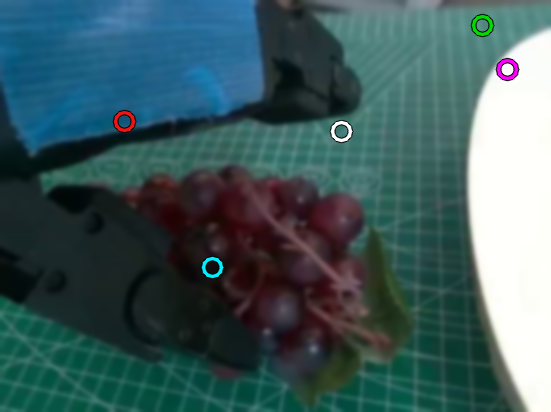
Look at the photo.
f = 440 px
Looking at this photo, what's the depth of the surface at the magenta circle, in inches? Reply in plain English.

The surface at the magenta circle has a depth from the camera of 6.8 in.

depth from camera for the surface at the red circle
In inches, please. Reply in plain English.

From where the picture was taken, the surface at the red circle is about 2.4 in away.

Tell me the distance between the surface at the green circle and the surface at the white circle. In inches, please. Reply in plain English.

The 3D distance between the surface at the green circle and the surface at the white circle comes to 5.5 in.

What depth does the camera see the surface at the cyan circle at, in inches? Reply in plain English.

Measured from the camera, the surface at the cyan circle is 5.2 in away.

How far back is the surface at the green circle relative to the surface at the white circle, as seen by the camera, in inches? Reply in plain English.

Compared with the surface at the white circle, the surface at the green circle is farther from the lens by 1.7 in.

